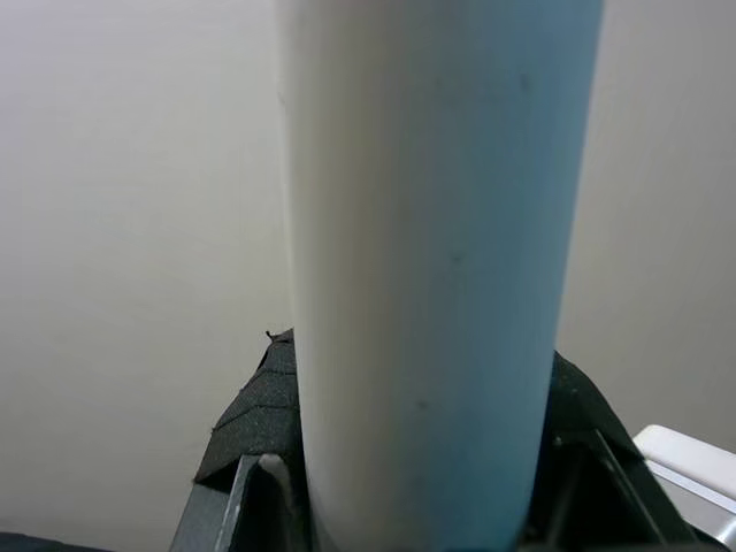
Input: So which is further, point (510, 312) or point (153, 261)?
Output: The farther one is point (153, 261).
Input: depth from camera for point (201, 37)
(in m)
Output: 0.435 m.
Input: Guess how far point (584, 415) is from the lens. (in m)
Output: About 0.068 m.
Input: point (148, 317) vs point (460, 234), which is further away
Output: I'd go with point (148, 317).
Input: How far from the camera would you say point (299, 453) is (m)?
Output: Close to 0.064 m.
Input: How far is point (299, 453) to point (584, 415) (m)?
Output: It's about 0.041 m.
